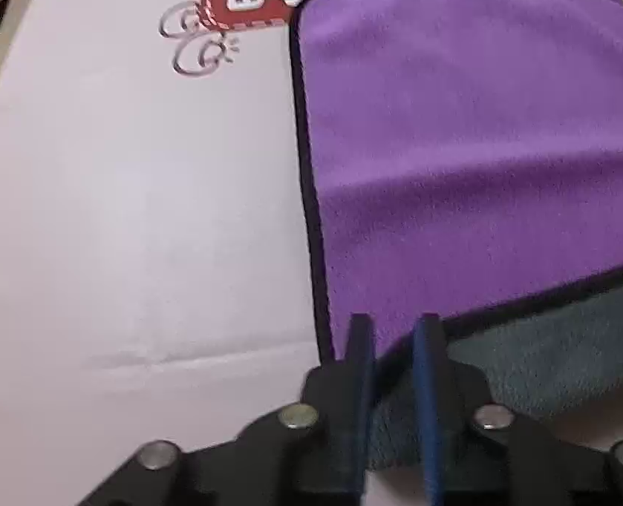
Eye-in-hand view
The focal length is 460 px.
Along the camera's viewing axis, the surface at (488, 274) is 8.5 inches out.
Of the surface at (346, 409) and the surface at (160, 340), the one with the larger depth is the surface at (160, 340).
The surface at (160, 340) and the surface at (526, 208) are 8.0 inches apart.
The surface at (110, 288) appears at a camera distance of 9.3 inches.
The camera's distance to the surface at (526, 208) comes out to 8.8 inches.
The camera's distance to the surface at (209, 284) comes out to 9.1 inches.
